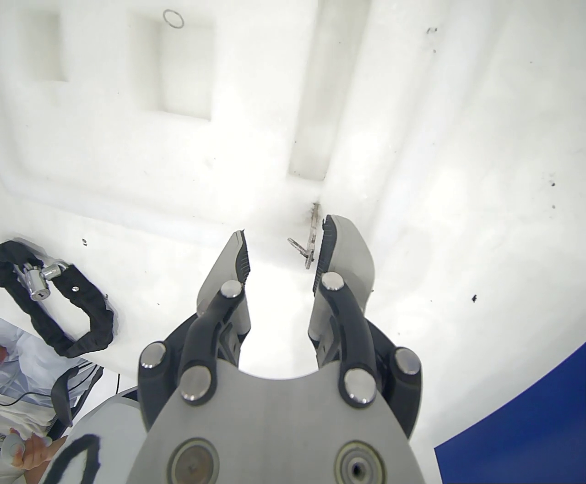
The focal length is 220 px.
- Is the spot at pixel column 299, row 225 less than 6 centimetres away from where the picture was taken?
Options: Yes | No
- No
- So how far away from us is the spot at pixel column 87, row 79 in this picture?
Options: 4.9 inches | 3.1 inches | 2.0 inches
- 4.9 inches
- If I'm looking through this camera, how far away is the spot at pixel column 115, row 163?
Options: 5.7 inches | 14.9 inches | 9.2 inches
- 5.7 inches
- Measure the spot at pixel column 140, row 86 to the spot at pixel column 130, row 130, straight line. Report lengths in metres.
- 0.028 metres
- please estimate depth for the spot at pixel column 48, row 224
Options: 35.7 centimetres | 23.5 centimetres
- 23.5 centimetres
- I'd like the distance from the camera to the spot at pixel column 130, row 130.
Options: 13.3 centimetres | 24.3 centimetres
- 13.3 centimetres
